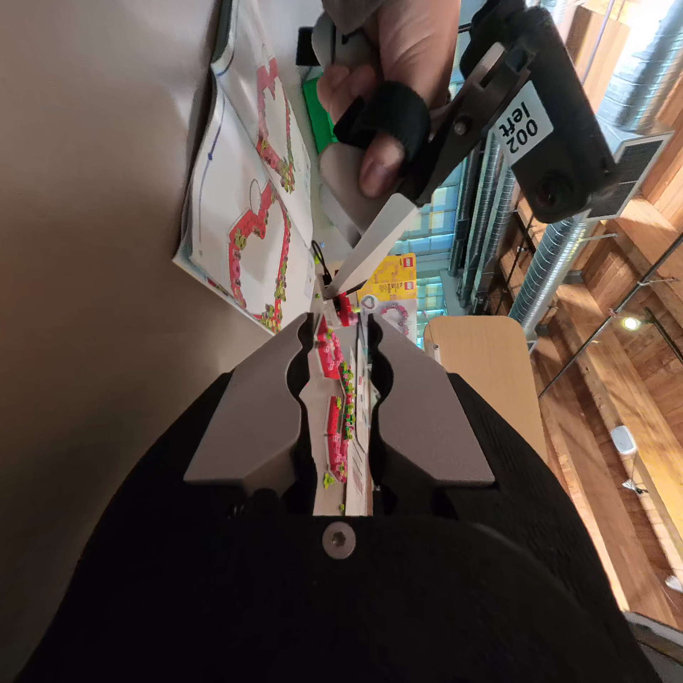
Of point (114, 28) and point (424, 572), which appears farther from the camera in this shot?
point (114, 28)

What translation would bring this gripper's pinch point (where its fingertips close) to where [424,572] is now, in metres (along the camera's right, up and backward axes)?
(0.014, -0.051, 0.107)

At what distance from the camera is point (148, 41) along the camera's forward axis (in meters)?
0.117

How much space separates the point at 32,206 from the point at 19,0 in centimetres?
5.4

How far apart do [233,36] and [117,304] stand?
18.8 centimetres

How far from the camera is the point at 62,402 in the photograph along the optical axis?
0.078 metres

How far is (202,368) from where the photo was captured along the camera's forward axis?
0.135 m

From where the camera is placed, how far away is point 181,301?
12.5cm

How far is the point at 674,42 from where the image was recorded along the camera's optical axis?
1.726 meters

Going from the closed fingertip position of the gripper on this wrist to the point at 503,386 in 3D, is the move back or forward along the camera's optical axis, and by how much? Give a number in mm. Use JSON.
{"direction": "forward", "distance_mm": 462}

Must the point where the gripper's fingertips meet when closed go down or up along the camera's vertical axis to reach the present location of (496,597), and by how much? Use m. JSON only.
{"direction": "down", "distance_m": 0.052}

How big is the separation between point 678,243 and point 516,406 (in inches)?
103.20

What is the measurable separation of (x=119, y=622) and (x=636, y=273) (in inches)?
174.92

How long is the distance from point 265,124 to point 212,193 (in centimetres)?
10.5

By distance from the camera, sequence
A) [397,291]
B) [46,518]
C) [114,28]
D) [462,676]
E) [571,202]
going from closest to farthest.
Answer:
[462,676], [46,518], [114,28], [571,202], [397,291]

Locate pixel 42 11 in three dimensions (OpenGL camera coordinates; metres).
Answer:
(-0.084, 0.093, -0.080)

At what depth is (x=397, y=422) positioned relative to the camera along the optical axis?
77mm

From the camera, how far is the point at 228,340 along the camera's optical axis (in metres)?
0.157

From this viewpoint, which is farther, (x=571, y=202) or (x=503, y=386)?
(x=503, y=386)

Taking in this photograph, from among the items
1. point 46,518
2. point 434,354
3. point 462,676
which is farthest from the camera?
point 434,354

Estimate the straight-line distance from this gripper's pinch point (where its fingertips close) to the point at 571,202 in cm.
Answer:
15.6

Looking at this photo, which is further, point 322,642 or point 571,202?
point 571,202

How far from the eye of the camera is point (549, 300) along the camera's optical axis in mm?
3668

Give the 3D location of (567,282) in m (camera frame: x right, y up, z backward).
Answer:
(3.157, 0.823, -4.008)

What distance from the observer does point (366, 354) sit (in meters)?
0.789

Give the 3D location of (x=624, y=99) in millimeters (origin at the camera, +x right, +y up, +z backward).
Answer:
(2018, 1721, -2040)

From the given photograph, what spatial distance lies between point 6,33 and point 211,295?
0.093m
